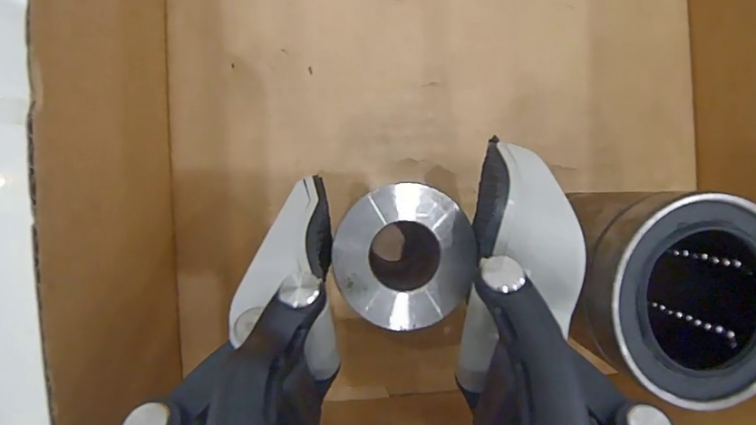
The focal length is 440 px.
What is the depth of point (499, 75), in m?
0.165
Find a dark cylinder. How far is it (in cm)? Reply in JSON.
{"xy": [681, 337], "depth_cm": 11.5}
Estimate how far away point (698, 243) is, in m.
0.110
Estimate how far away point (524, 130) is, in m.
0.166
